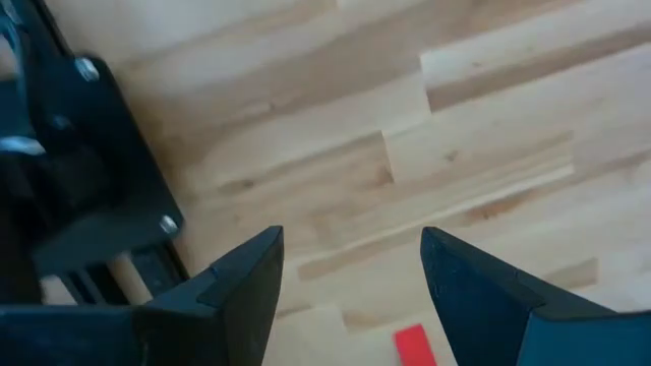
[request] How much further along its pointing direction must the tool tip go to reach the level of the red block?
[reply] Approx. 0.150 metres.
[request] Does the red block appear on the left or right relative to the tool tip?
[reply] The red block? right.
